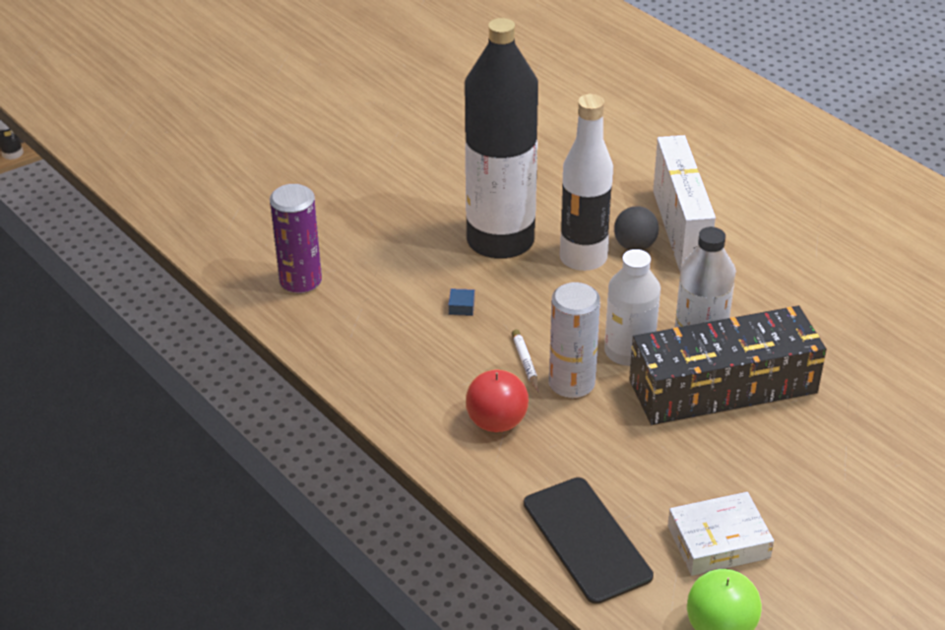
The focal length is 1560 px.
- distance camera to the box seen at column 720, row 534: 1.6 m
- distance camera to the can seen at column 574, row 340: 1.7 m
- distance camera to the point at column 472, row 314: 1.9 m
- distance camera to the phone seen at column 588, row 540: 1.6 m
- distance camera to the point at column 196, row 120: 2.2 m
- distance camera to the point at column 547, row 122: 2.2 m
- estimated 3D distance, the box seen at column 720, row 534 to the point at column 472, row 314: 0.4 m
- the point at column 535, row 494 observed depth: 1.6 m
